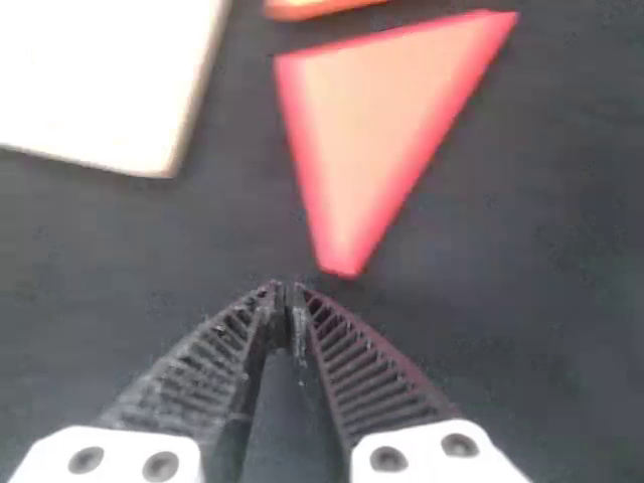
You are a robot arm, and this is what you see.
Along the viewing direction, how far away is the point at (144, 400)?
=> Roughly 8.7 cm from the viewpoint.
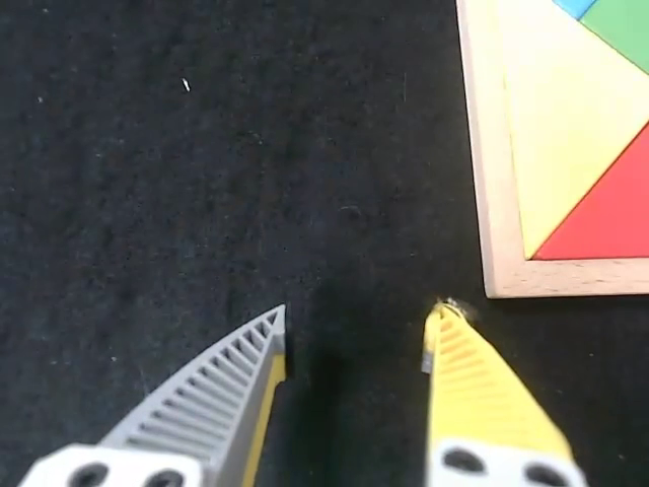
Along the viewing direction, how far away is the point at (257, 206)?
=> Roughly 14.3 cm from the viewpoint.
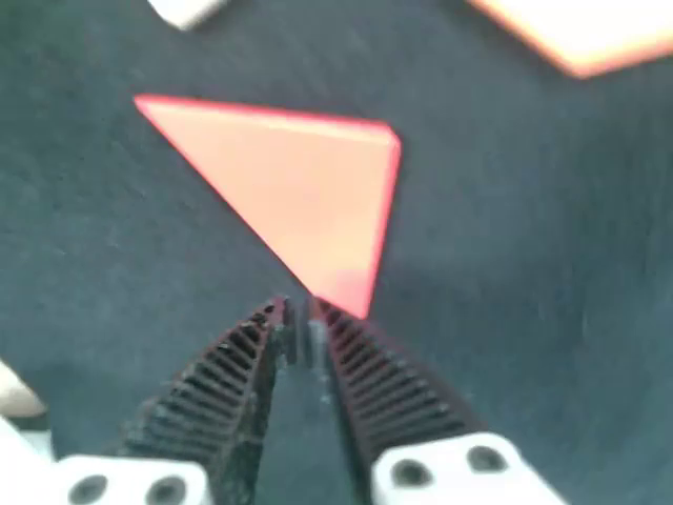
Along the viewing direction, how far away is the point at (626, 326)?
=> Roughly 16.8 cm from the viewpoint.
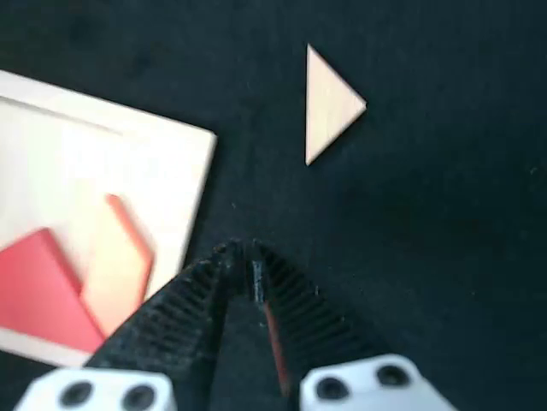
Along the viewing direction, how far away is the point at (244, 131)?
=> Roughly 17.0 cm from the viewpoint.
